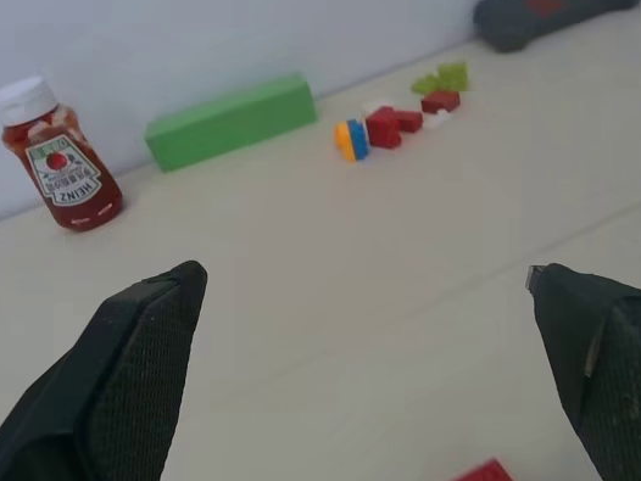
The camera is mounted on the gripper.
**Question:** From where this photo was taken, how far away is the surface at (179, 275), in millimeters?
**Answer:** 93

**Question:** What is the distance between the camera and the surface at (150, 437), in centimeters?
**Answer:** 7.4

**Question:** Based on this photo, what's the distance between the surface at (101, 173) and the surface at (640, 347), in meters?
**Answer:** 0.549

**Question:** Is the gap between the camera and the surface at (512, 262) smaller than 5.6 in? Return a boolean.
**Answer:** false

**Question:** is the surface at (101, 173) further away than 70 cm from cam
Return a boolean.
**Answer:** false

